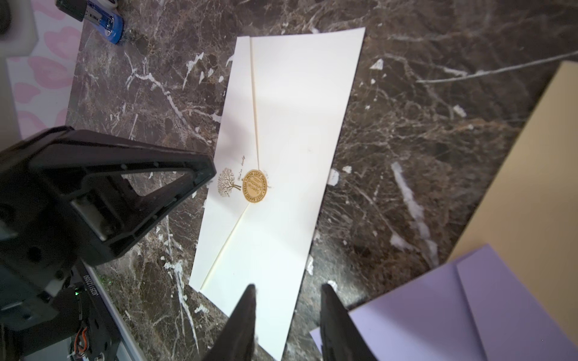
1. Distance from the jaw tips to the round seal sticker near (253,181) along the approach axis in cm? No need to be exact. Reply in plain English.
9 cm in the pointing direction.
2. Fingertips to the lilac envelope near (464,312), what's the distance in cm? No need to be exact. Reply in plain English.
About 9 cm.
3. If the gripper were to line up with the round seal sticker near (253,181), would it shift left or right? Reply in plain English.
From what I can see, left.
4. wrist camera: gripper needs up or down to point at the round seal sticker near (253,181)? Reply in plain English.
Up, as the camera sees it.
